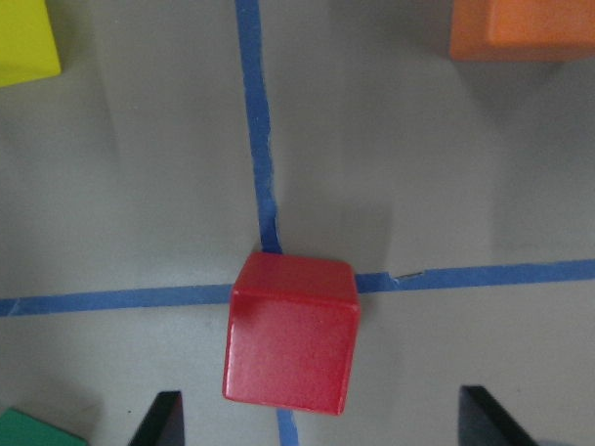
Input: What tool-frame translation puts the tip on the red block @ x=294, y=305?
Output: 8 mm to the left, 30 mm up, 16 mm forward
Input: Required end-effector translation to the green block @ x=19, y=442?
Output: 153 mm to the left, 59 mm down, 71 mm forward
Input: I need to center on the yellow block @ x=12, y=41. Shift left or right?
Output: Left
Input: Along the gripper's pointing direction, would the yellow block @ x=12, y=41 lie beyond a 10 mm advance?
Output: Yep
Input: How far do you have to raise or lower the gripper, in its own frame, to point straight at the yellow block @ x=12, y=41?
Output: 130 mm up
